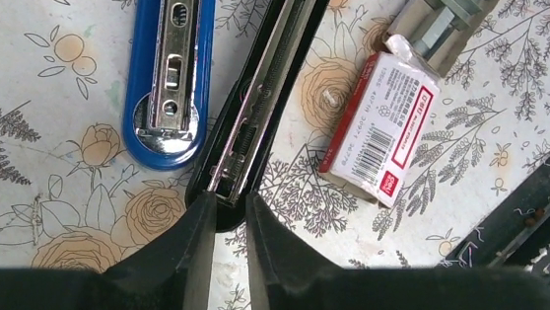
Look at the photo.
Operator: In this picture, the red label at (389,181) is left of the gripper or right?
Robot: Right, I think.
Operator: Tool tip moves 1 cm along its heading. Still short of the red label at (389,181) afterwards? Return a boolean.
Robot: True
